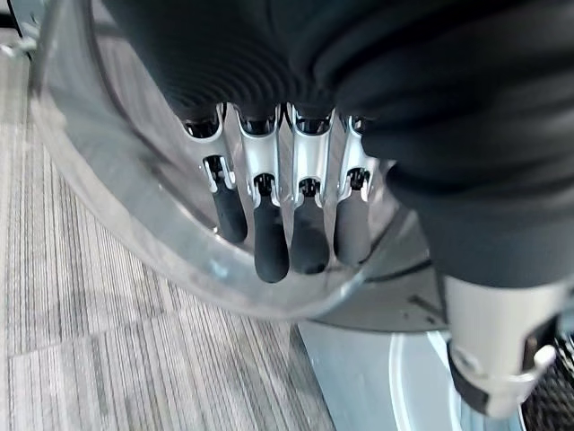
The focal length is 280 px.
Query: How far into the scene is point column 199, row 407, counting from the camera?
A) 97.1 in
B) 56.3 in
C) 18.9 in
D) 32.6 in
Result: C
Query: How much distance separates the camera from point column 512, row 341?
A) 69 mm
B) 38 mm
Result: A
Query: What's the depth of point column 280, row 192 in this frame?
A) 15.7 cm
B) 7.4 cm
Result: A
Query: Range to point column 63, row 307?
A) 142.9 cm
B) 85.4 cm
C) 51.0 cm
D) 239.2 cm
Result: C
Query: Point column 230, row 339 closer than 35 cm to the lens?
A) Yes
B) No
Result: B
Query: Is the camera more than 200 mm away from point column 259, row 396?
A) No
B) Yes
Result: B
